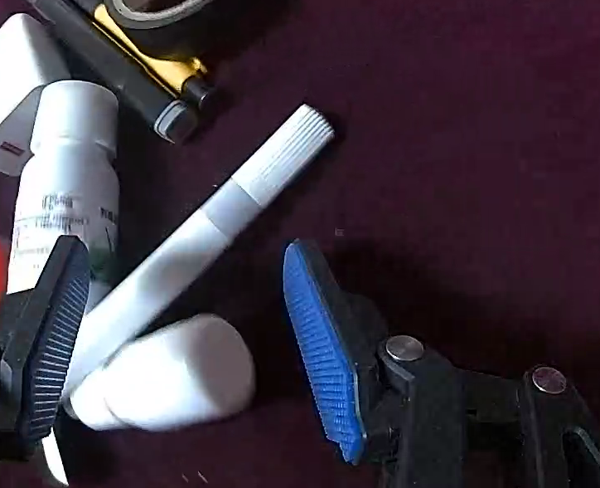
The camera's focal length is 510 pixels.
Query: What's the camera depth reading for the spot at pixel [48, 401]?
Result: 81mm.
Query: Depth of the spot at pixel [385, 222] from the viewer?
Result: 139mm.
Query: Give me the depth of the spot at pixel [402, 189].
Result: 139mm.
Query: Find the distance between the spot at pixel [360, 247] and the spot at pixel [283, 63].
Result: 65mm.
